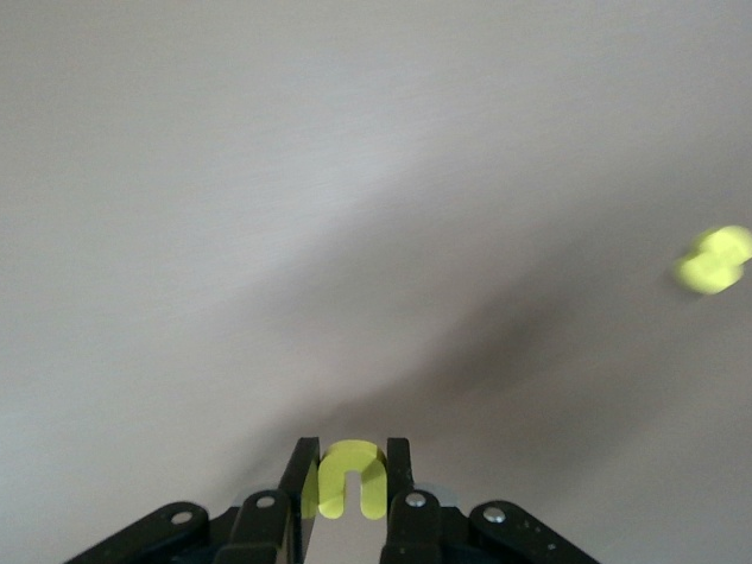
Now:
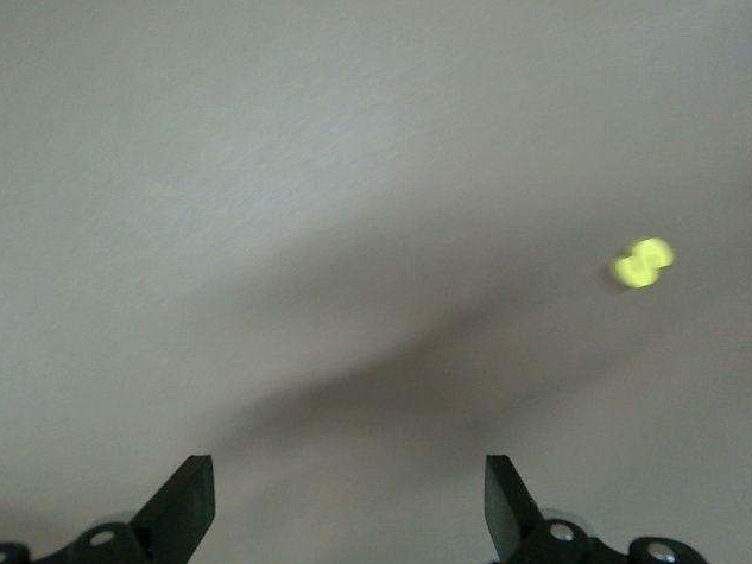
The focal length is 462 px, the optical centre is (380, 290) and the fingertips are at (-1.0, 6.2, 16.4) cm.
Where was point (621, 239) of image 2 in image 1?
[683, 234]
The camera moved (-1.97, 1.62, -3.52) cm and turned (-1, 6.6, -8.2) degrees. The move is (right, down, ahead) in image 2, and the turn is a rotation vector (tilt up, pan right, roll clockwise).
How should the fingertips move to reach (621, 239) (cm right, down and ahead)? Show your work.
In image 1: (683, 234)
Lens distortion: small
With the camera's turn undone = (683, 234) rotated by (1, -6.6, 8.2) degrees = (617, 267)
Parallax in y = 267 - 239 = 28 px
Pixels from centre = 267 - 290 = -23 px
Depth = (focal length × move down - pixels from centre × move ahead) / parallax = (462 × 1.62 - (-23) × (-3.52)) / 28 = (748.44 - 80.96) / 28 = 667.48 / 28 = 23.8 cm
Right of the camera = (x - centre x) × depth / focal length = (621 - 380) × 23.8 / 462 = 12.4 cm
Down from the camera = (y - centre y) × depth / focal length = (239 - 290) × 23.8 / 462 = -2.6 cm
From the fingertips = (right, down, depth) - fingertips = (12.4, -2.6, 23.8) - (-1.0, 6.2, 16.4) = (13.4, -8.8, 7.4) cm
Between the fingers? no
